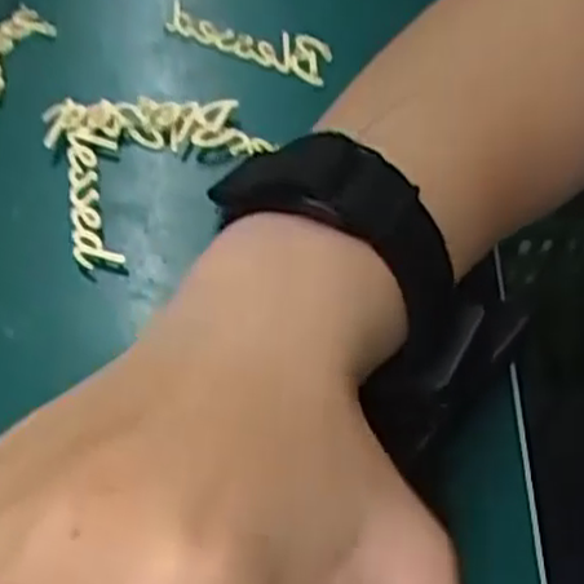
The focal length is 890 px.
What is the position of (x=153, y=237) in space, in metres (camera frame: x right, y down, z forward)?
(-0.046, -0.018, 0.296)

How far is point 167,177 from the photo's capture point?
311 millimetres

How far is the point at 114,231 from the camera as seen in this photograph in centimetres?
29.6

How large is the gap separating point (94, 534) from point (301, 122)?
0.23m

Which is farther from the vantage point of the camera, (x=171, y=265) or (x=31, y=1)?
(x=31, y=1)

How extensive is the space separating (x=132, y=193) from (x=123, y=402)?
0.464ft

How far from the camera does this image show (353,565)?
168 millimetres

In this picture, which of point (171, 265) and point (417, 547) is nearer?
point (417, 547)

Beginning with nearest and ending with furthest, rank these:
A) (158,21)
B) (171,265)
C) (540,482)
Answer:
(171,265) < (158,21) < (540,482)

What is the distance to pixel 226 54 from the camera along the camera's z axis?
1.099ft

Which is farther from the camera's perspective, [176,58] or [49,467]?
[176,58]

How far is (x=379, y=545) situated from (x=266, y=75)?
0.21 m

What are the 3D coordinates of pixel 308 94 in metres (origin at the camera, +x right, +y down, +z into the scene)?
(0.006, -0.073, 0.333)

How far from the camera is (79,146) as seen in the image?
30.7 centimetres

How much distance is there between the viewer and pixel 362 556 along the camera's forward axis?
0.17 meters

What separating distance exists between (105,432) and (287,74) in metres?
0.20

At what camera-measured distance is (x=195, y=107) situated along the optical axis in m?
0.31

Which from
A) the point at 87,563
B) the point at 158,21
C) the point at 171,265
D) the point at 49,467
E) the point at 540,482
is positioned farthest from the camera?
the point at 540,482

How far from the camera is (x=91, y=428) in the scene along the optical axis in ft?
0.56

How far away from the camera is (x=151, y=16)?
0.34 metres

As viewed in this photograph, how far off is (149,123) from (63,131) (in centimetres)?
2.9

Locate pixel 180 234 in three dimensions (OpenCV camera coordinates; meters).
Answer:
(-0.037, -0.019, 0.296)

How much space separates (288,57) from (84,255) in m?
0.11
